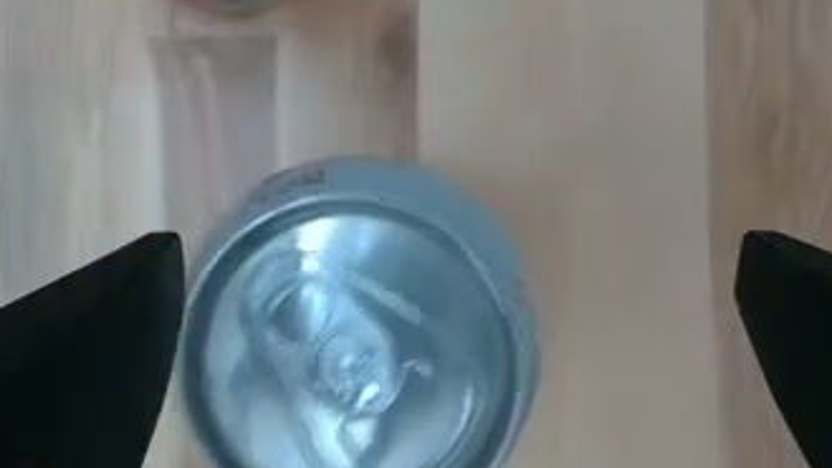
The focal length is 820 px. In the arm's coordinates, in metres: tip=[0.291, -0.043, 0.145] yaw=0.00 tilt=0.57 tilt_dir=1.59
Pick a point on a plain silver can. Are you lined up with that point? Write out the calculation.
Plain silver can: at (357, 340)
Spot straight below the gripper: (456, 276)
Error right in the picture ≈ -0.014 m
Error up in the picture ≈ -0.009 m
Picture right, in the arm's axes = (cos(yaw), sin(yaw)) = (cos(0.00), sin(0.00)) = (1.000, 0.000)
Picture up, in the arm's axes = (-sin(yaw), cos(yaw)) = (0.000, 1.000)
Move = error right × picture right + error up × picture up = -0.014 × (1.000, 0.000) + (-0.009) × (0.000, 1.000) = (-0.014, -0.009) m
Goal = tip + move = (0.291, -0.043) + (-0.014, -0.009) = (0.277, -0.052) m
Distance to move = √((-0.014)² + (-0.009)²) = 0.017 m
Lined up (within 0.02 m)? 0.017 < 0.02, so yes
